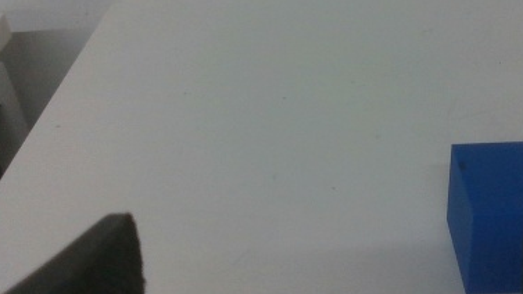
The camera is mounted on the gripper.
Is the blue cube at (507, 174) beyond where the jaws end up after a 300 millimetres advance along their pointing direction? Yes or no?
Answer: No.
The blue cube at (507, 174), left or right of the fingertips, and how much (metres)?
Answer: 0.084 metres right.
